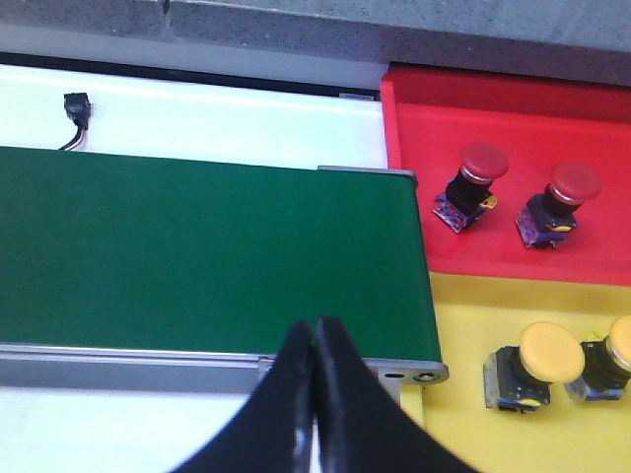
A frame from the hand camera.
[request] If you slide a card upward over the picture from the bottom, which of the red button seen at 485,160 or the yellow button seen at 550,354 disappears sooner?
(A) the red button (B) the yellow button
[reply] (B) the yellow button
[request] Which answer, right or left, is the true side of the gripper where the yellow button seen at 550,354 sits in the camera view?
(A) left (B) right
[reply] (B) right
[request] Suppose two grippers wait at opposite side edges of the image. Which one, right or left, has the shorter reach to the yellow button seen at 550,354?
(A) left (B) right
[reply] (B) right
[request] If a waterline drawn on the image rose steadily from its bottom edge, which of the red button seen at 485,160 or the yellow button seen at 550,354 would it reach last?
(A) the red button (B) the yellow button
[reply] (A) the red button
